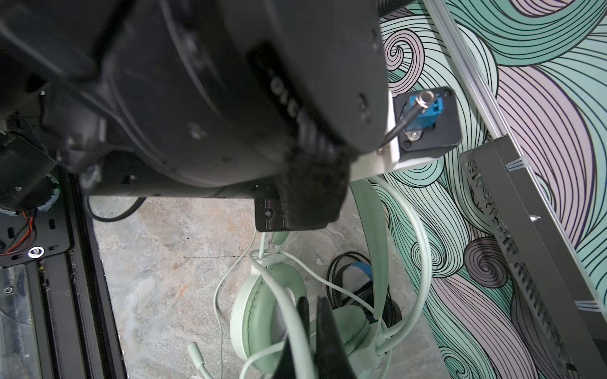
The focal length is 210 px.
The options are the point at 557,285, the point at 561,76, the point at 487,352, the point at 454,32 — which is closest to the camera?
the point at 557,285

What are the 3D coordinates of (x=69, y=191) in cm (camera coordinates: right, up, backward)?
(-41.4, -0.7, -36.4)

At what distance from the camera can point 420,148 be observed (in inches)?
4.75

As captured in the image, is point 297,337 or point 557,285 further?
point 557,285

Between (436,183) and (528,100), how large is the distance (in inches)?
10.09

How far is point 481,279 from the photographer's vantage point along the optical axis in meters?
0.58

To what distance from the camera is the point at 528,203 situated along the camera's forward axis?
0.44m

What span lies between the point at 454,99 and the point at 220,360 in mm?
513

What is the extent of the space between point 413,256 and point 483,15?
62.4 cm

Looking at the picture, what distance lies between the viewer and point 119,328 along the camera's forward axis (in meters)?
0.35

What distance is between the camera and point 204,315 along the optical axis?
40.8 cm

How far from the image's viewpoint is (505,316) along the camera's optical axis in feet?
1.81

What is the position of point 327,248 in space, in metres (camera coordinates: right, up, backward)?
(0.042, -0.162, -0.594)

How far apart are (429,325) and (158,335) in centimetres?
75.4

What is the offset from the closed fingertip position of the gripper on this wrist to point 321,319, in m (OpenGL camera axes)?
(0.005, 0.005, 0.016)

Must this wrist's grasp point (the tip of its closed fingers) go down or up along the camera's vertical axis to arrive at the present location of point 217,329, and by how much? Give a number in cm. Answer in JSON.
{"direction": "down", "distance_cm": 20.8}

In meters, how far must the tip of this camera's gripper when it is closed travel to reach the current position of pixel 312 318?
0.48

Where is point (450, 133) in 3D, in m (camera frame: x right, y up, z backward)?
(0.077, 0.028, -0.120)

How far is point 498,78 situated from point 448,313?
0.63 meters

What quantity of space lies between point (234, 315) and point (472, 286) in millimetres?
665

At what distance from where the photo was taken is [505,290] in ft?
1.78

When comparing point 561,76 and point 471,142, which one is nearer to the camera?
point 561,76

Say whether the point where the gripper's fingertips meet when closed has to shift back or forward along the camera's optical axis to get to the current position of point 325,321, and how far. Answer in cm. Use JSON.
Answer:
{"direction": "back", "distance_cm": 1.7}

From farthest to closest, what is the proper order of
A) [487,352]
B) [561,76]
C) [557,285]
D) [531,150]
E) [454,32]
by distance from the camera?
[487,352] → [454,32] → [531,150] → [561,76] → [557,285]

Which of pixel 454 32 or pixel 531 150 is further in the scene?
pixel 454 32

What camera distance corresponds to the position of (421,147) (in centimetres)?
12.1

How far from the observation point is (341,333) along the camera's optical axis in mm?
152
